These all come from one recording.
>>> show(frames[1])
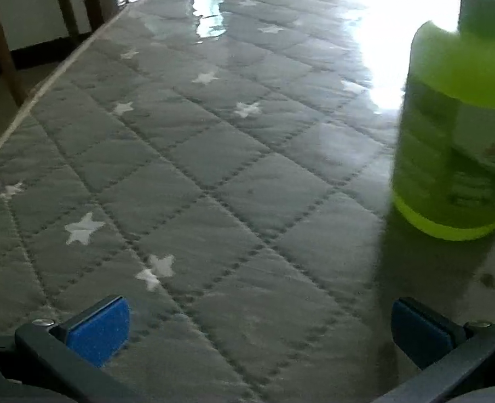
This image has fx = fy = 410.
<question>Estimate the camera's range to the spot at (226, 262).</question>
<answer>Roughly 19.1 centimeters.</answer>
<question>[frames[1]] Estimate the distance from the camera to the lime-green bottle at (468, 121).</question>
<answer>Maybe 13.2 centimeters.</answer>
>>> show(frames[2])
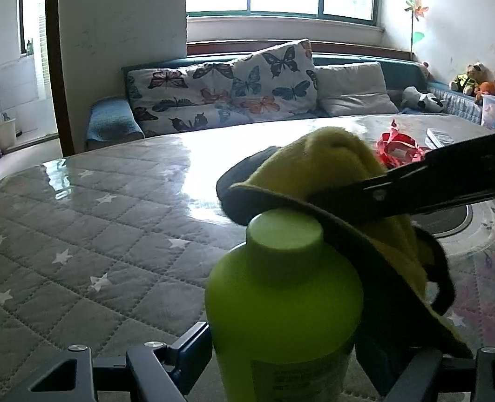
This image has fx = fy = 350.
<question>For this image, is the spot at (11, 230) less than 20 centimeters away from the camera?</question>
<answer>No.</answer>
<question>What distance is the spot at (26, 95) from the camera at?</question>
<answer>337.5 centimeters from the camera.</answer>
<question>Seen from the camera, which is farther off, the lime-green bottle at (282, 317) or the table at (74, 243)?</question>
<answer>The table is deeper.</answer>
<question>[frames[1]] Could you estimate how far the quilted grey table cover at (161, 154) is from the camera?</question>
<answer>It's about 25.9 centimeters away.</answer>
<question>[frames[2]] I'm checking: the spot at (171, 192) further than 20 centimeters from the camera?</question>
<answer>Yes.</answer>
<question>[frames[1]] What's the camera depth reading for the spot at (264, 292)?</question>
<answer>About 17.7 centimeters from the camera.</answer>
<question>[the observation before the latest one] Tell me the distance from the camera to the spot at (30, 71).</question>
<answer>Roughly 216.5 centimeters.</answer>
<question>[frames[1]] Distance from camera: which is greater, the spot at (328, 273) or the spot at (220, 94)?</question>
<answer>the spot at (220, 94)</answer>
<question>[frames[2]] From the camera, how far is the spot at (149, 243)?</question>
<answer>33.1 centimeters.</answer>
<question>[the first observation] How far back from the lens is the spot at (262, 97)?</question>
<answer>Estimated at 29.8 centimeters.</answer>
